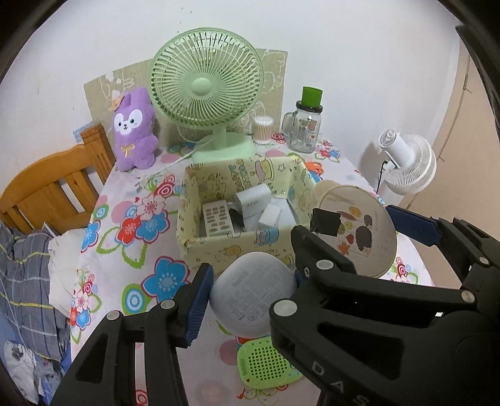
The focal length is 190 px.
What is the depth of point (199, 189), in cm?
32.6
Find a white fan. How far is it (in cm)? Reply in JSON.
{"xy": [406, 162], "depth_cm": 55.8}
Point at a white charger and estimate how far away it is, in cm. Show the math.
Location: (253, 200)
Edges: (238, 206), (271, 194)
Span in pixels = √((271 - 238)² + (206 - 194)²) = 35 px
Actual span ≈ 5.8 cm
Depth = focal length × actual span / span in pixels = 190 × 5.8 / 35 = 31.5 cm
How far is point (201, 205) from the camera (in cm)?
34.2
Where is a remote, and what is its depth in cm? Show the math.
Location: (217, 219)
Edges: (204, 220), (230, 216)
Span in pixels = √((230 - 204)² + (220 - 216)²) = 26 px
Actual span ≈ 4.4 cm
Depth = focal length × actual span / span in pixels = 190 × 4.4 / 26 = 32.2 cm
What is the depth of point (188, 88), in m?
0.26
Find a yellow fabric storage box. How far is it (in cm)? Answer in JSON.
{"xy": [234, 245], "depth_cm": 20.9}
